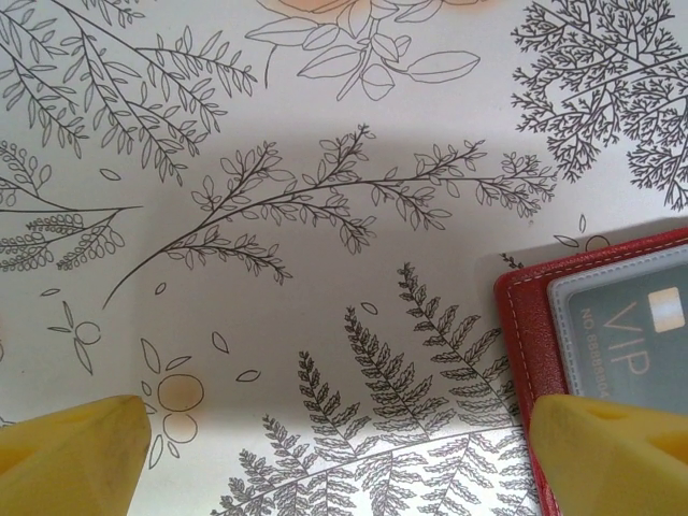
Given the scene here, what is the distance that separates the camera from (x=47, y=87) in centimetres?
11.2

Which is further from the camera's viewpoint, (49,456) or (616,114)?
(616,114)

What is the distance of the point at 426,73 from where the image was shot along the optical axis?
11.6 cm

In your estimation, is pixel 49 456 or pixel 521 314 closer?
pixel 49 456

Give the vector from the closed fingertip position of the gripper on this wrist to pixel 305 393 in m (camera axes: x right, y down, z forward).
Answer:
(-0.014, 0.004, 0.025)

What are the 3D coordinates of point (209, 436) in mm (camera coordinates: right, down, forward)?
(-39, 51, 118)

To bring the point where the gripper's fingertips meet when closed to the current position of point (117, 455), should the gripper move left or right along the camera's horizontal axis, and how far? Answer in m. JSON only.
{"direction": "left", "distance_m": 0.045}

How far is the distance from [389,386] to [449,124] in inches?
2.99

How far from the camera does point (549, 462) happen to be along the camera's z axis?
0.091 meters

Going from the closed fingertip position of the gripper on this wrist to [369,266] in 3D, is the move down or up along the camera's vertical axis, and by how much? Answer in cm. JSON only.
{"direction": "up", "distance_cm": 3.2}

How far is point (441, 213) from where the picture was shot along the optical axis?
0.118 meters

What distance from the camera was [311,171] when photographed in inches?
4.56

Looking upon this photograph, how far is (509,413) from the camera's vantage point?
0.121m

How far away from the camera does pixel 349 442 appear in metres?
0.120

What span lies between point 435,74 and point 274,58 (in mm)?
45

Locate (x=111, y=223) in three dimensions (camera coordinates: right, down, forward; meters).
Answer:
(-0.065, -0.010, 0.114)

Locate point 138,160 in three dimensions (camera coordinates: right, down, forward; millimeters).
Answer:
(-57, -27, 114)

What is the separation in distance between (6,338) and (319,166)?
99 mm

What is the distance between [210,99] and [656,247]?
0.129 m

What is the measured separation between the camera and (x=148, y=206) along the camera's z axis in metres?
0.115

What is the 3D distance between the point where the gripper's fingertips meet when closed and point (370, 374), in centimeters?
2.6

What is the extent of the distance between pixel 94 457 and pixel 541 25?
0.482ft

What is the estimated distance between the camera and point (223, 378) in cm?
11.7
